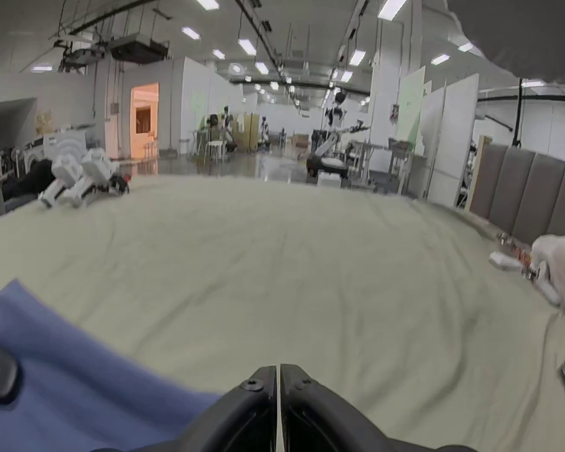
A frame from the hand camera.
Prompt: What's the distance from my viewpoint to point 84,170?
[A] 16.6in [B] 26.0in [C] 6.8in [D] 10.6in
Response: B

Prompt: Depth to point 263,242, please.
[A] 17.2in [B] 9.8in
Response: A

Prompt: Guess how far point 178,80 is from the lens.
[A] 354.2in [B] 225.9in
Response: B

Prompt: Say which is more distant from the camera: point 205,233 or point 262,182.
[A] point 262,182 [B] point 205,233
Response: A

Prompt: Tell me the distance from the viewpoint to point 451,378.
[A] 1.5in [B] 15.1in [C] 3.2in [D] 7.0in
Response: D

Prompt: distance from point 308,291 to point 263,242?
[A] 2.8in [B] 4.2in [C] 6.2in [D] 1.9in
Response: C

